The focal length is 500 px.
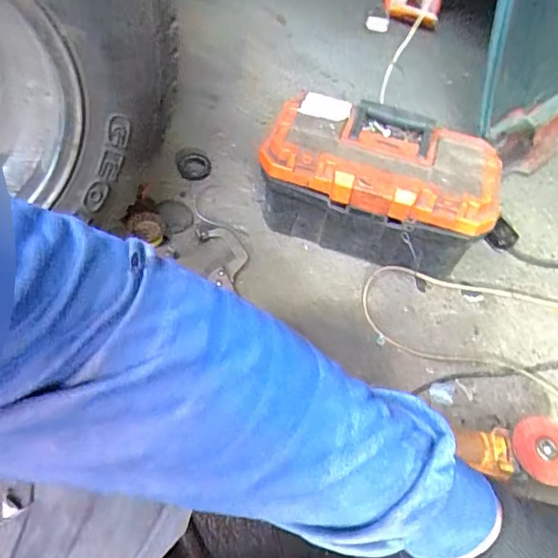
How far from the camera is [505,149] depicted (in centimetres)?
107.6

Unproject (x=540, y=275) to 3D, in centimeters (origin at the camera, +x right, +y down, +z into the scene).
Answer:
(50.4, -0.7, 96.9)

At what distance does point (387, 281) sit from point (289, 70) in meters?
0.725

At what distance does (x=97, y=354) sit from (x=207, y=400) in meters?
0.051

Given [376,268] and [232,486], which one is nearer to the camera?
[232,486]

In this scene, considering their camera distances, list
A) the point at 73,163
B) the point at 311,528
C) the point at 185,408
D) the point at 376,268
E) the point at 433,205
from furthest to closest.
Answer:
1. the point at 376,268
2. the point at 433,205
3. the point at 73,163
4. the point at 311,528
5. the point at 185,408

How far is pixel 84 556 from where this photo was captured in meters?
0.281

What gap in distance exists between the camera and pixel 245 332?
0.234 metres

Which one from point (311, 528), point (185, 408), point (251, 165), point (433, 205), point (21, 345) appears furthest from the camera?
point (251, 165)

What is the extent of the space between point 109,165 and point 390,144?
45.3cm

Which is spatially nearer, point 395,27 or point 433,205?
point 433,205

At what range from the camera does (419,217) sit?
0.799 m

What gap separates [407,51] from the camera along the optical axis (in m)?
1.363

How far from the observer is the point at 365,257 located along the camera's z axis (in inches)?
36.10

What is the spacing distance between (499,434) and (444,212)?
13.26 inches

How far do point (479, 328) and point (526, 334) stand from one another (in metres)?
0.081

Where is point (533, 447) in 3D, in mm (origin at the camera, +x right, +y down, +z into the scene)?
(340, 224, 672)

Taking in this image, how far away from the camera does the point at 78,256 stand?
205 mm

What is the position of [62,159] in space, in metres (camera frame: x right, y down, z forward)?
(-0.305, -0.169, 0.709)

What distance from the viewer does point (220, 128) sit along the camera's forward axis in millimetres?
1121

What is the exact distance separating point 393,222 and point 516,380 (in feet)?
1.077

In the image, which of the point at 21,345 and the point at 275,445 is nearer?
the point at 21,345

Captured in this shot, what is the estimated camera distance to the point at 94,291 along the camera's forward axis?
0.207 metres
